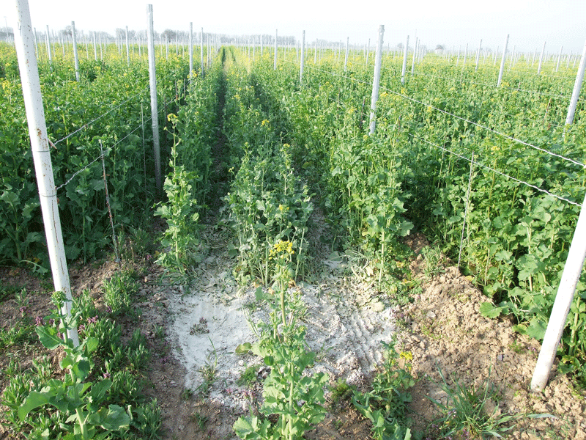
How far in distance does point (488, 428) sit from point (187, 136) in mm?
5347

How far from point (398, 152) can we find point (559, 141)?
1811 millimetres

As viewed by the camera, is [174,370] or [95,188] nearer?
[174,370]

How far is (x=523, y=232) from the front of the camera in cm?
385

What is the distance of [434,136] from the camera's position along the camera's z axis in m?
5.51

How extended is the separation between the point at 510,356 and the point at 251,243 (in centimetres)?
272

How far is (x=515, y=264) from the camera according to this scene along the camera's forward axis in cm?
394

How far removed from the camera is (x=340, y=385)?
3.35 meters

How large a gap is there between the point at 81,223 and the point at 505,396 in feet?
15.5

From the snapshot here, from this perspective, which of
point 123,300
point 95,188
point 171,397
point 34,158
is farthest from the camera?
point 95,188

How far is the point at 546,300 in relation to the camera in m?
3.49

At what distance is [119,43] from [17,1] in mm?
37267

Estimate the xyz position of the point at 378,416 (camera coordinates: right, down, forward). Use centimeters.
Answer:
(60, 138, 296)

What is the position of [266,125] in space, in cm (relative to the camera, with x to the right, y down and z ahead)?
(-51, -181, 809)

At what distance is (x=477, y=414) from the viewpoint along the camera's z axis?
2.95 m

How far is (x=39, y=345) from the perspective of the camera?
3514mm

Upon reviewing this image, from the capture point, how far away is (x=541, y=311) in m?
3.55

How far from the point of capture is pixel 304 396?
2502 mm

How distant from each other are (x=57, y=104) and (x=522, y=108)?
10.4 m

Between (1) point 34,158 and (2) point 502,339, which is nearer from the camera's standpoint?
(1) point 34,158

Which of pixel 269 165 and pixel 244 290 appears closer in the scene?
pixel 244 290

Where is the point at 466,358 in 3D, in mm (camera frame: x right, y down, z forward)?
(1495, 1193, 3611)

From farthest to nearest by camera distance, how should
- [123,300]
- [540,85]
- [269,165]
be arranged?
[540,85], [269,165], [123,300]
